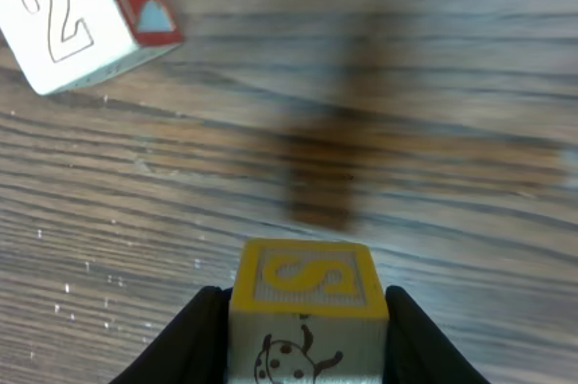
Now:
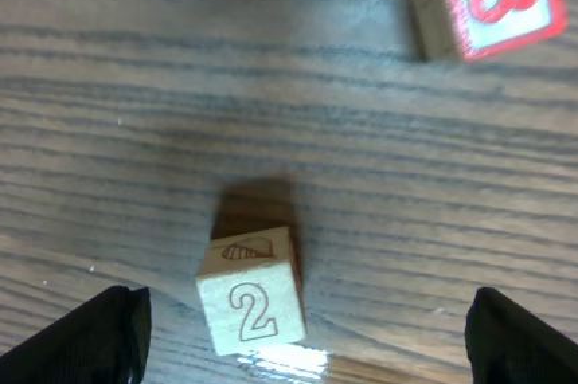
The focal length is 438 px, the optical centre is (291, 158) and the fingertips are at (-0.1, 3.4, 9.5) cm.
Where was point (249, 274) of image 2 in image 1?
out of view
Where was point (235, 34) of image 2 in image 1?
out of view
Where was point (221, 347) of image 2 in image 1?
[34, 77]
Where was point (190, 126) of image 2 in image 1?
out of view
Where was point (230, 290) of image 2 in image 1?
out of view
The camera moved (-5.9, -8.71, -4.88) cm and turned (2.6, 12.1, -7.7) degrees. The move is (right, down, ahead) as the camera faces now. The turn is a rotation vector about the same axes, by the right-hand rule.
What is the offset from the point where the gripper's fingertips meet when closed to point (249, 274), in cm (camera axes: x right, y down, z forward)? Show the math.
In image 1: out of view, so can't triangulate
Estimated depth ≈ 13.6 cm
Right of the camera = (x - centre x) * depth / focal length = (249 - 291) * 13.6 / 438 = -1.3 cm
Down from the camera = (y - centre y) * depth / focal length = (274 - 158) * 13.6 / 438 = 3.6 cm
Offset = (right, down, depth) - fingertips = (-1.3, 3.6, 13.6) - (-0.1, 3.4, 9.5) = (-1.2, 0.2, 4.1) cm
If I closed now, would that point be between the fingertips? no
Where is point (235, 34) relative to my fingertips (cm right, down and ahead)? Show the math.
In image 1: out of view, so can't triangulate
Estimated depth ≈ 14.9 cm
Right of the camera = (x - centre x) * depth / focal length = (235 - 291) * 14.9 / 438 = -1.9 cm
Down from the camera = (y - centre y) * depth / focal length = (34 - 158) * 14.9 / 438 = -4.2 cm
Offset = (right, down, depth) - fingertips = (-1.9, -4.2, 14.9) - (-0.1, 3.4, 9.5) = (-1.8, -7.6, 5.4) cm
If I closed now, would that point be between the fingertips? no
